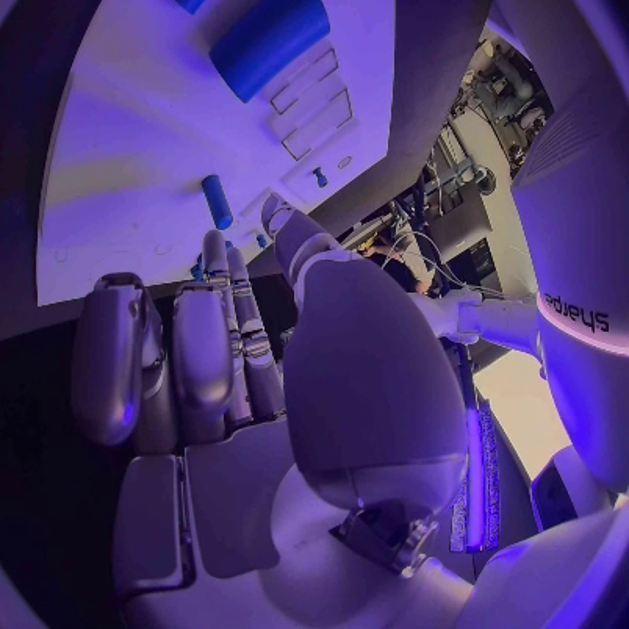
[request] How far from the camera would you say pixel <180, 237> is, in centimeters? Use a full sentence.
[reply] From the viewpoint of this photo, pixel <180, 237> is 21.1 centimeters away.
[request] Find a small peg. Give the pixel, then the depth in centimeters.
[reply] <216, 199>, 15.3 centimeters
